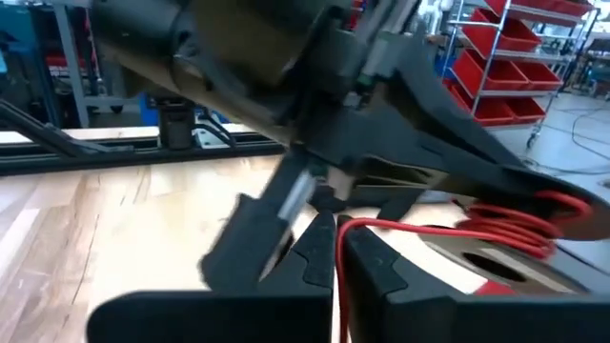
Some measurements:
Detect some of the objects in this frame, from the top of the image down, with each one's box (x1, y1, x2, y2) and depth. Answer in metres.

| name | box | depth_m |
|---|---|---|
| metal shelving rack | [46, 0, 137, 128] | 1.887 |
| red plastic bin | [462, 9, 541, 58] | 2.583 |
| red plastic bin | [453, 50, 529, 96] | 2.691 |
| red plastic bin | [515, 62, 562, 91] | 2.955 |
| red plastic bin | [504, 98, 545, 124] | 3.074 |

